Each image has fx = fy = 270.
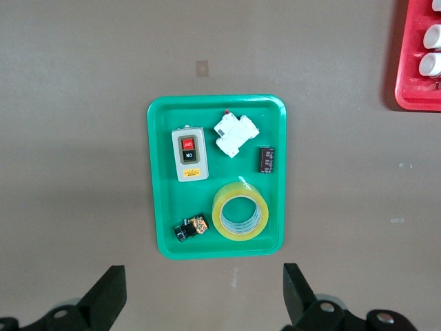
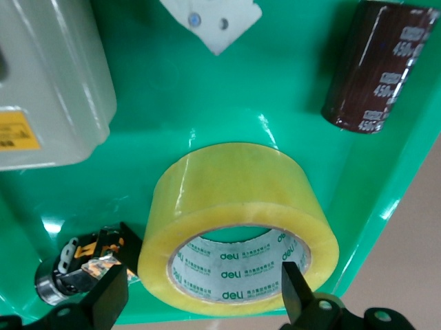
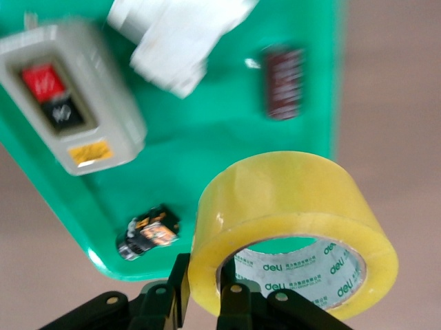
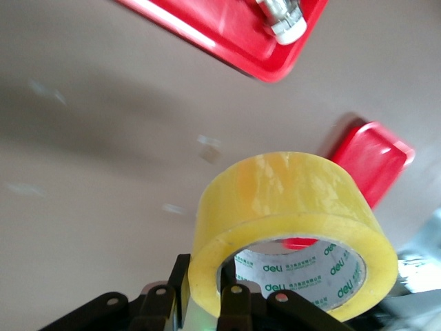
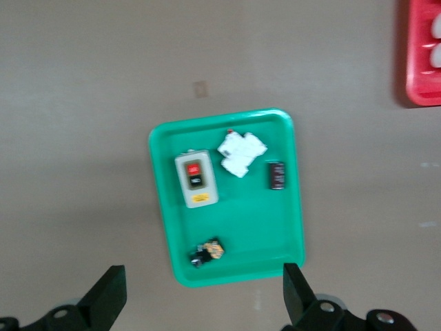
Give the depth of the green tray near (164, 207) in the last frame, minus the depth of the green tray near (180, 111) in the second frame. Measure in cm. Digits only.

36.5

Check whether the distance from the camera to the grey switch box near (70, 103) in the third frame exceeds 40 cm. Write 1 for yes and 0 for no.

0

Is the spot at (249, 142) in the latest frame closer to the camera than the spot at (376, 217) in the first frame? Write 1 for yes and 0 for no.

1

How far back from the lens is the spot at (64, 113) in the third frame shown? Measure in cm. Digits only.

17.4

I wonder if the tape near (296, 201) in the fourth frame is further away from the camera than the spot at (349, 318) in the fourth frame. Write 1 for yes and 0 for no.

0

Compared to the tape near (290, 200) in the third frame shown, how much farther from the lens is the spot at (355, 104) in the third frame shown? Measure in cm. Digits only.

11.1

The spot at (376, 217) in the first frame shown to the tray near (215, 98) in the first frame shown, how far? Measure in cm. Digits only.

43.7

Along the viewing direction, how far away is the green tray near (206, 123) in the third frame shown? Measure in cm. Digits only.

23.7

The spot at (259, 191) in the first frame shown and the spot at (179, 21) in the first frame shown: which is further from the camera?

spot at (259, 191) in the first frame shown

